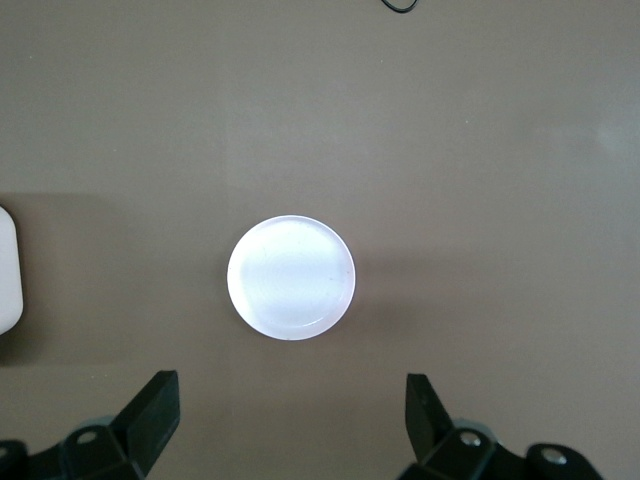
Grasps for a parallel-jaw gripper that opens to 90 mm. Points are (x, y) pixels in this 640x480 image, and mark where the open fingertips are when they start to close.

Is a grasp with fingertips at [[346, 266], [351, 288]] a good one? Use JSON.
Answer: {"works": false, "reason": "too_narrow"}

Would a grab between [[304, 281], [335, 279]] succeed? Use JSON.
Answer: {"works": false, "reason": "misses"}

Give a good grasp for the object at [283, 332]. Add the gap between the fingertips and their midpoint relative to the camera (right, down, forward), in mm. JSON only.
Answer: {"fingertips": [[247, 335], [272, 308]], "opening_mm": 57, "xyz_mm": [-94, 121, 581]}

